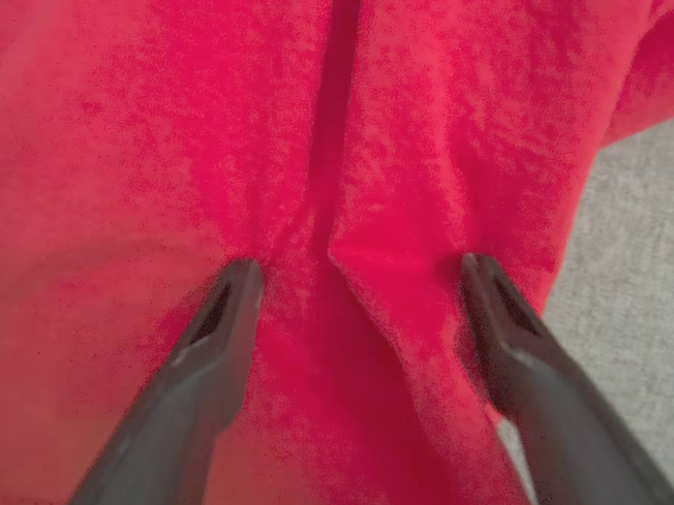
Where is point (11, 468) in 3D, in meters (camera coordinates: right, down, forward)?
(-0.061, 0.041, 0.103)

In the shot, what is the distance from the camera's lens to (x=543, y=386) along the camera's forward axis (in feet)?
0.24

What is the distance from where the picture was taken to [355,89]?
0.10 metres

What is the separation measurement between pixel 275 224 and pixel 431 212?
0.03 metres

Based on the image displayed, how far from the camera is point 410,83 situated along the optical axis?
0.10 m

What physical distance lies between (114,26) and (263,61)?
0.03 meters

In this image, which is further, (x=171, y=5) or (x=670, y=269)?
(x=670, y=269)

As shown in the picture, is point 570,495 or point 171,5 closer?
point 570,495

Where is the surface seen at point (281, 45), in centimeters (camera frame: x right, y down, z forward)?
(-1.1, -4.2, 10.0)

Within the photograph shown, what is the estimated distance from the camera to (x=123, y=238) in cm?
10.2

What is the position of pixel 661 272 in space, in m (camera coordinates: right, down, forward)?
(0.092, 0.006, 0.141)

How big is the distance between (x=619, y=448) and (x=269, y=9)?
9.5 cm

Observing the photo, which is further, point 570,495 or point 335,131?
point 335,131

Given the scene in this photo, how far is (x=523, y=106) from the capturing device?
10.1cm

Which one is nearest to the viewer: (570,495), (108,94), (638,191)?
(570,495)

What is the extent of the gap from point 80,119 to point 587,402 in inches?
3.80

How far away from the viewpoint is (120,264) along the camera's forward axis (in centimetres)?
10.4

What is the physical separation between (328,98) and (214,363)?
0.186 feet

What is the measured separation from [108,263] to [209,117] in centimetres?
3.5

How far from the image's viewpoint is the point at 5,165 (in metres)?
0.09

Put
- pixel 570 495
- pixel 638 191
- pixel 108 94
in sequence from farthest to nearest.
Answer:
pixel 638 191 > pixel 108 94 > pixel 570 495

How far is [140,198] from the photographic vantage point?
0.10m

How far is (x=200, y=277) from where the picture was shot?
0.350 feet
